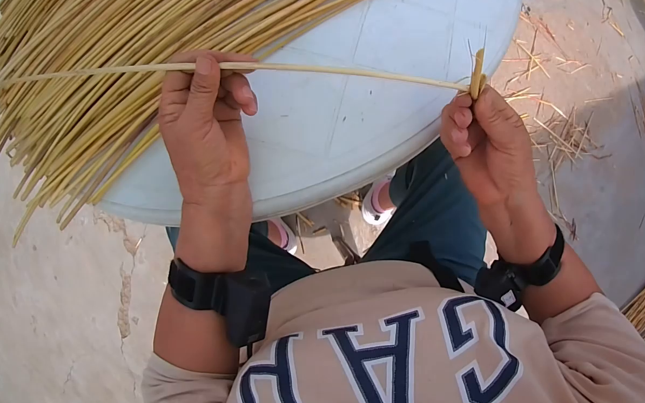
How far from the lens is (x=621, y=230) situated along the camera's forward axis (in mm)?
1000

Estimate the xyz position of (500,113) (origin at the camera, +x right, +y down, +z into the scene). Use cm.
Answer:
(15.0, -7.2, 24.5)

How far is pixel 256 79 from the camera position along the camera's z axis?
11.75 inches

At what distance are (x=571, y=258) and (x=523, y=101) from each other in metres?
1.016

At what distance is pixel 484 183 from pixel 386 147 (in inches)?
3.81

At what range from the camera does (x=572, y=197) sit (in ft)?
3.358

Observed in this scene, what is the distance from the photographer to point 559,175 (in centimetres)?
103.6

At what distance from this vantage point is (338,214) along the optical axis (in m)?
0.996

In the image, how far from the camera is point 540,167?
1032 mm

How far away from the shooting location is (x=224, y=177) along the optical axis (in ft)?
0.793

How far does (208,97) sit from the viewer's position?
0.717ft

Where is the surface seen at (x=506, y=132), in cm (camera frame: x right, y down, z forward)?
(14.8, -5.3, 23.4)

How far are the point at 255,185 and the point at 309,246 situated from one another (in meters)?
0.721

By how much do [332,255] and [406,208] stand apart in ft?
1.646

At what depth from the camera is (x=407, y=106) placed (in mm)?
306

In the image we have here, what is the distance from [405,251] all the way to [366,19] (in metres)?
0.322

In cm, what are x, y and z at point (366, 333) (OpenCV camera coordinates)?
(3.1, 10.5, 24.7)
